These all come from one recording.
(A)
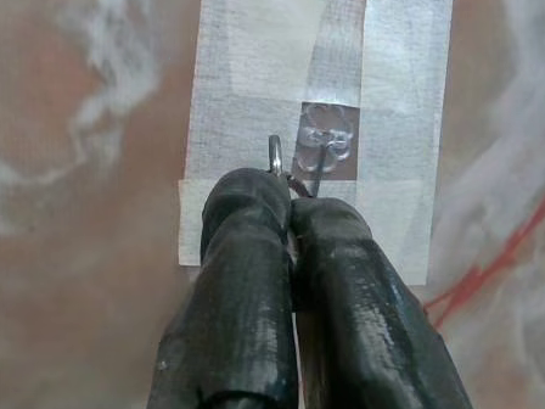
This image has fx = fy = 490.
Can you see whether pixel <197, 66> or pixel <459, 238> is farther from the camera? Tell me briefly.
Pixel <459, 238> sits farther back.

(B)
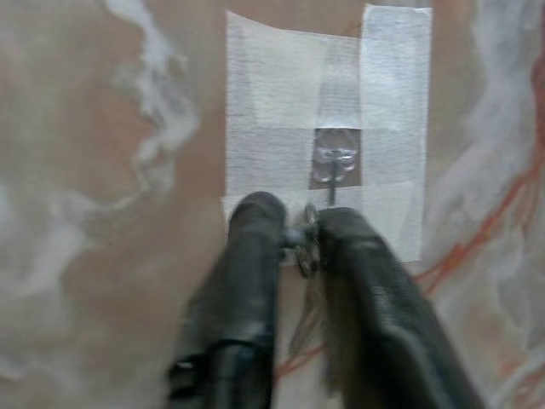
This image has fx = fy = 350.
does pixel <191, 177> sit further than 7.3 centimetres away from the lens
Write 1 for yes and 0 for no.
1

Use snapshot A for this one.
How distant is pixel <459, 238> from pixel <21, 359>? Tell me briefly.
~15.6 centimetres

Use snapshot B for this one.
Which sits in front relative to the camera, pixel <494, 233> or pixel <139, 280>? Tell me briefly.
It's pixel <139, 280>.

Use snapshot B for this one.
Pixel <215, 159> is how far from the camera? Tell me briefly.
Pixel <215, 159> sits about 12.5 centimetres away.

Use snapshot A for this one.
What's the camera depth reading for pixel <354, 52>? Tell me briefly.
Maybe 15.1 centimetres.

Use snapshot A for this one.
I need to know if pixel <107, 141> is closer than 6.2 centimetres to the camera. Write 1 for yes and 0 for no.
0

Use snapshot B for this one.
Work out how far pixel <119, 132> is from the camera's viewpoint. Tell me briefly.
Depth: 11.4 centimetres.

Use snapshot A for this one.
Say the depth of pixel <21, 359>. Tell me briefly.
Pixel <21, 359> sits about 14.0 centimetres away.

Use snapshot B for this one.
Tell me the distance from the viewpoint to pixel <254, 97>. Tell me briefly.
About 12.2 centimetres.

